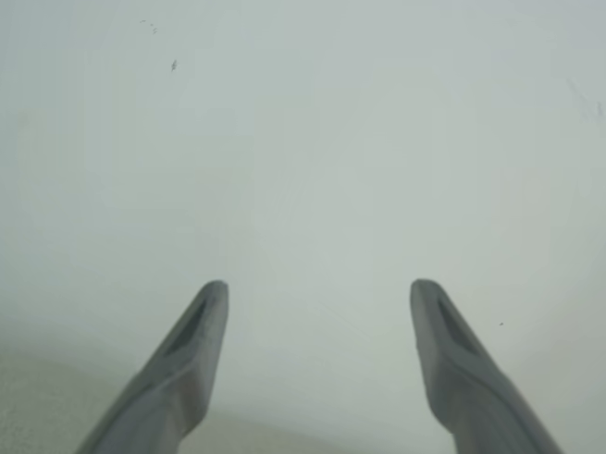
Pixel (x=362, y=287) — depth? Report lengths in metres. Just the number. 0.574
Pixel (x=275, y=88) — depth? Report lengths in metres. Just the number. 0.467
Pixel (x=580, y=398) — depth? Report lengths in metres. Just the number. 0.719
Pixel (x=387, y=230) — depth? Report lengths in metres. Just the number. 0.556
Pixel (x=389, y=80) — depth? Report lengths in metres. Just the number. 0.489
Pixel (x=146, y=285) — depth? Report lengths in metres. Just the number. 0.497
